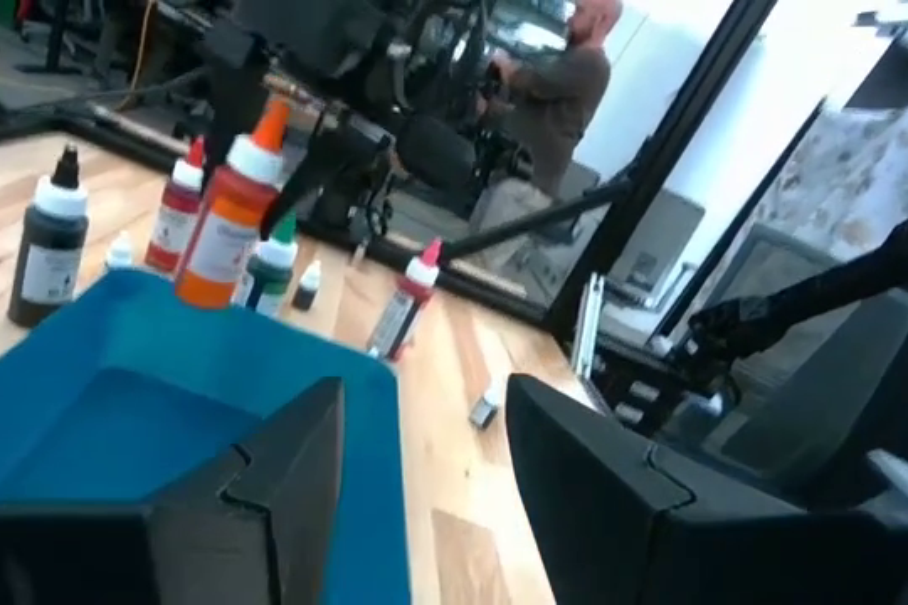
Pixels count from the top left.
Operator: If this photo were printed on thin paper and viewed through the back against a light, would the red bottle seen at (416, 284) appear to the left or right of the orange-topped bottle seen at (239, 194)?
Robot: left
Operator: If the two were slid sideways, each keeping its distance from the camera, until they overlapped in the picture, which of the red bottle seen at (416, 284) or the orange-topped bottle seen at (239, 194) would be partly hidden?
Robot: the red bottle
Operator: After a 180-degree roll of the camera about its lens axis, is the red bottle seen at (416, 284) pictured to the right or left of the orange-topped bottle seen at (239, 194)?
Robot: left
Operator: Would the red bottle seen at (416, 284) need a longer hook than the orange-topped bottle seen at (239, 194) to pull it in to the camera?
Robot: yes
